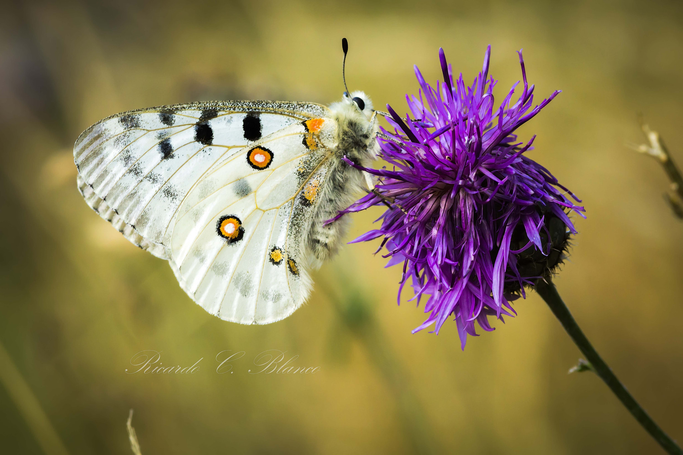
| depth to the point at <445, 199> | 6 cm |
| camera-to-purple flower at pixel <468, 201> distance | 6 cm |
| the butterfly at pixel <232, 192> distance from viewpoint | 8 cm |
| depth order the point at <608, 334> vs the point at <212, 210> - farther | The point at <608, 334> |
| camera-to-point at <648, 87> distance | 10 cm |
